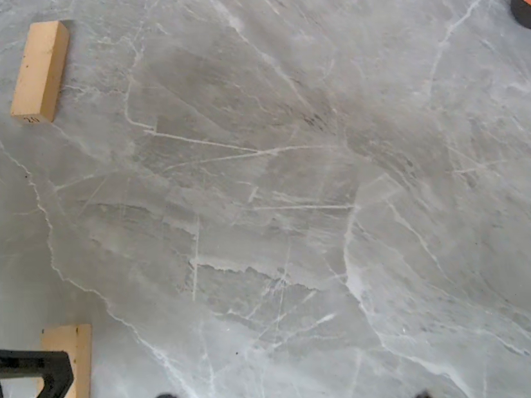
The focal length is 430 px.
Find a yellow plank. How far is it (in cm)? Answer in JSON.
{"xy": [36, 94], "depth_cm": 31.2}
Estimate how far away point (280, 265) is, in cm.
26.5
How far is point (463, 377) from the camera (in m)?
0.233
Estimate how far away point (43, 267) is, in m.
0.284
